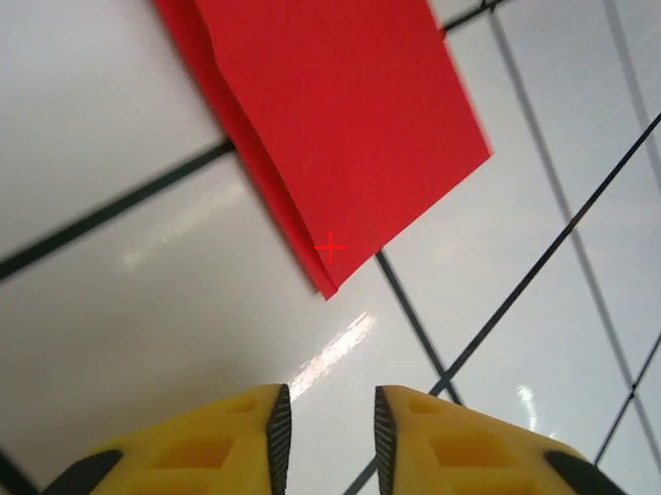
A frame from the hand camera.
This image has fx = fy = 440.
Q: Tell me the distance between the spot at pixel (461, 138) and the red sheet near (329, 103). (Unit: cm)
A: 5.7
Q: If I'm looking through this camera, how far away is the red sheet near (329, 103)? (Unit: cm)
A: 12.5
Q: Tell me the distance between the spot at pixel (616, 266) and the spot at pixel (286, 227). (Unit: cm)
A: 18.7
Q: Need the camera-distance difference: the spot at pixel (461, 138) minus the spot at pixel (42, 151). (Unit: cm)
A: 7.0
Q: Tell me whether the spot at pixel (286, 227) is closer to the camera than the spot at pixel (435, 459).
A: nope
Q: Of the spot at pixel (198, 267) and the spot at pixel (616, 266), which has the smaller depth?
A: spot at pixel (198, 267)
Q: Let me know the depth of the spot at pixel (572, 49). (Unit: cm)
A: 20.1
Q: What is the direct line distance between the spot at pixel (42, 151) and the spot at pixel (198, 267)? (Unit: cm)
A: 3.9
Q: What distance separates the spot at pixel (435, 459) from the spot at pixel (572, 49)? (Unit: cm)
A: 20.9
